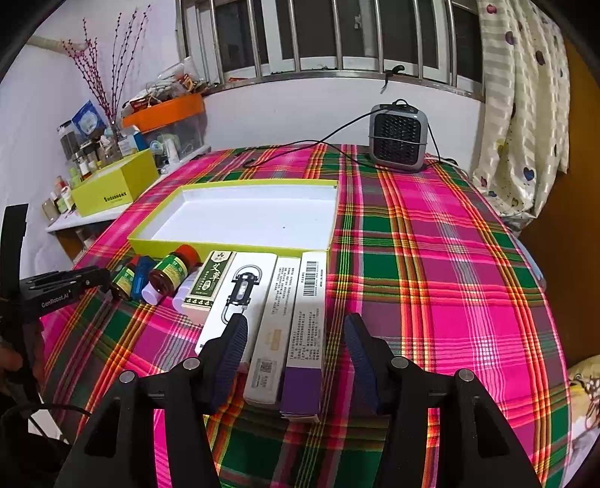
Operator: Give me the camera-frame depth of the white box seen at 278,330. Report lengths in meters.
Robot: Maybe 0.157 meters.
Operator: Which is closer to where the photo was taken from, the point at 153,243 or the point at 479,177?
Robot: the point at 153,243
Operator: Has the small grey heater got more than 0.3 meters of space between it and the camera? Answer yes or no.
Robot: yes
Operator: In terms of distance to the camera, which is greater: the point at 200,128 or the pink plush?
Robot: I can't answer that: there isn't a pink plush in the photo.
